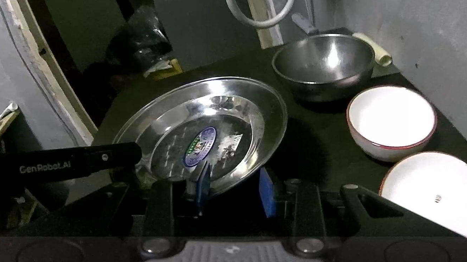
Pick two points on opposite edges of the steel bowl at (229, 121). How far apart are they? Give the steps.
True size: about 13.3 cm
Edges: (139, 178), (274, 90)
Size in the image = sqrt((274 - 139)^2 + (178 - 90)^2) = 161 px
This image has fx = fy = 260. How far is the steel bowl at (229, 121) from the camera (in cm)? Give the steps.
Depth = focal length * true size / size in the image = 260 * 13.3 / 161 = 21.5 cm
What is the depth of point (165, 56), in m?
1.618
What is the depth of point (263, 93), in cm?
22.3
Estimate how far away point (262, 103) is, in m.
0.217
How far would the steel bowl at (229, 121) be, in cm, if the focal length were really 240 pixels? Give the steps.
Depth = focal length * true size / size in the image = 240 * 13.3 / 161 = 19.8 cm
